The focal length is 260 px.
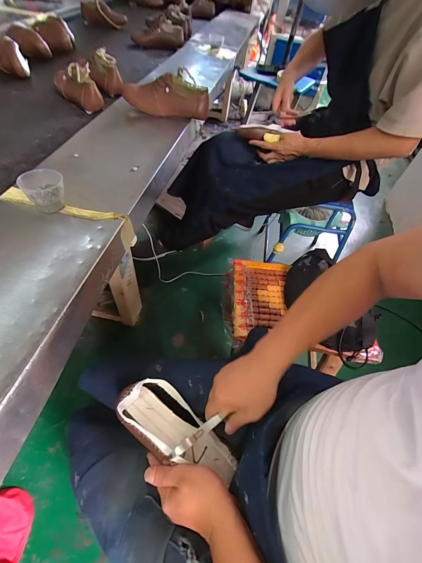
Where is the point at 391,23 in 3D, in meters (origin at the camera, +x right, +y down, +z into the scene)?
(0.412, -0.588, 0.601)

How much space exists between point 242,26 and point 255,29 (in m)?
0.332

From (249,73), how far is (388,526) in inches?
56.88

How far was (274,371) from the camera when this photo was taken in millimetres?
360

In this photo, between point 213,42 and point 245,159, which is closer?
point 245,159

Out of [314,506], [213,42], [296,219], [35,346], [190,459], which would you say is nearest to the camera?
[314,506]

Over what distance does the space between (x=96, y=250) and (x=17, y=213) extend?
0.521 feet

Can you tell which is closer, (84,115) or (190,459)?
(190,459)

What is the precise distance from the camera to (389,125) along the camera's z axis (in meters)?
0.601

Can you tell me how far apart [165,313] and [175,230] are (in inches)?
14.51

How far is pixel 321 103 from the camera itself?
2089 mm

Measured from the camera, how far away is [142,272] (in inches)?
44.66

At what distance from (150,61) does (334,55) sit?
2.525 feet

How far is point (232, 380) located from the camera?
36.6cm

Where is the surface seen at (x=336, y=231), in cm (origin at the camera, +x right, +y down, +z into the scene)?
(45.5, -18.3, 95.5)

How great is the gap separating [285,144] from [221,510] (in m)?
0.856

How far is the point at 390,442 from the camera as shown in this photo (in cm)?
23.7

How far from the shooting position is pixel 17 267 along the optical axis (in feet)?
1.231

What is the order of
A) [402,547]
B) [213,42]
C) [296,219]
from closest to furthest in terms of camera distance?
[402,547], [296,219], [213,42]

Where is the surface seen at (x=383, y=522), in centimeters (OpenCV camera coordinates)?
(12.9, 18.1, 19.7)

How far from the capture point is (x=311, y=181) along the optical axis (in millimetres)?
800

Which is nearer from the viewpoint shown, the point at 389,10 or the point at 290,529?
the point at 290,529

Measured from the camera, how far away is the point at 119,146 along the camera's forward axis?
2.035ft
